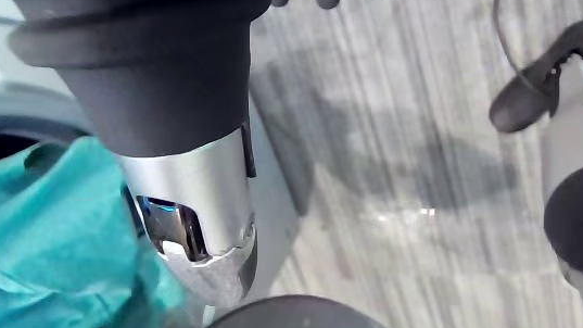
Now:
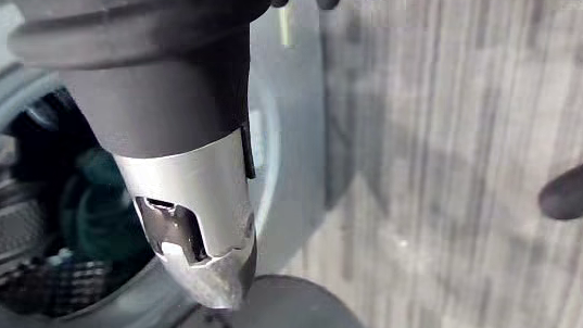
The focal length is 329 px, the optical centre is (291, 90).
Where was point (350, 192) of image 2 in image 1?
[316, 187]
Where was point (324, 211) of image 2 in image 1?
[297, 217]
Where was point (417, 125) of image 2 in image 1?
[353, 94]
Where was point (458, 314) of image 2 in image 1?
[466, 268]
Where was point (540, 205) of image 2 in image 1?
[493, 125]
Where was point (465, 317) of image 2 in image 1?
[473, 268]
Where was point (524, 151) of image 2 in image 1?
[458, 79]
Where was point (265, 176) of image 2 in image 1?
hidden
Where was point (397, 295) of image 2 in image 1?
[403, 275]
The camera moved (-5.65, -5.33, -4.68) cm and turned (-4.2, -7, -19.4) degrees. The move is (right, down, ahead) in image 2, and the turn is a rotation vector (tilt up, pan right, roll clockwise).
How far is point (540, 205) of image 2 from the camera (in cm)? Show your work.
Same point in image 1: (493, 125)
Lens distortion: small
Corrected for the turn = (493, 125) rotated by (4.2, 7, 19.4) degrees = (528, 180)
Shift in y = 180 − 205 = -25 px
Pixels from centre = 180 − 90 = 90 px
Depth = (focal length × move down − pixels from centre × move ahead) / shift = (329 × (-5.33) − 90 × (-4.68)) / (-25) = (-1753.57 − (-421.2)) / (-25) = -1332.37 / (-25) = 53.3 cm
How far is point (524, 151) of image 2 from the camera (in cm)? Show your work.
Same point in image 1: (458, 79)
Lens distortion: small
Corrected for the turn = (458, 79) rotated by (4.2, 7, 19.4) degrees = (509, 121)
Shift in y = 121 − 151 = -30 px
Pixels from centre = 121 − 90 = 31 px
Depth = (focal length × move down − pixels from centre × move ahead) / shift = (329 × (-5.33) − 31 × (-4.68)) / (-30) = (-1753.57 − (-145.08)) / (-30) = -1608.49 / (-30) = 53.6 cm
